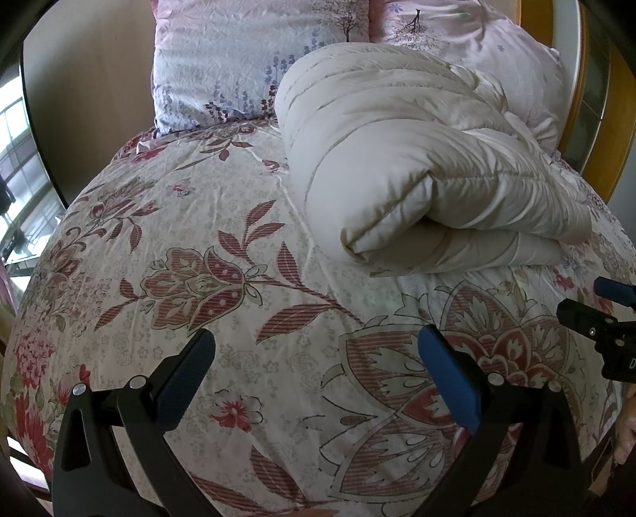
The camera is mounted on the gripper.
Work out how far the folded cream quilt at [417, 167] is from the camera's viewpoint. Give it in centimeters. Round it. The depth is 7 cm.
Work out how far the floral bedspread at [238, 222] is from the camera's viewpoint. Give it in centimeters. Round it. The depth is 18 cm.
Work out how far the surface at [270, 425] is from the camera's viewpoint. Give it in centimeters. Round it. The depth is 9 cm.
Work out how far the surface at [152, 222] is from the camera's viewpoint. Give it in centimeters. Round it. The depth is 18 cm.
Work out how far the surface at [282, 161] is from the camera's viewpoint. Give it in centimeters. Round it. The depth is 24 cm.
